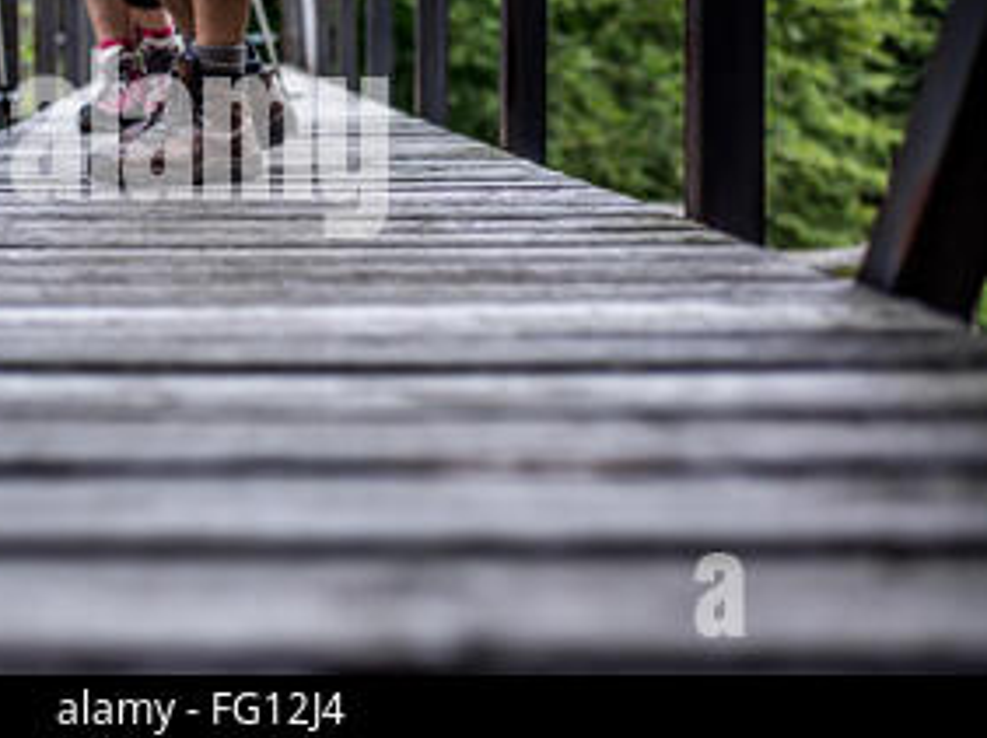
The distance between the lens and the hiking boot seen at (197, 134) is 3.7 meters.
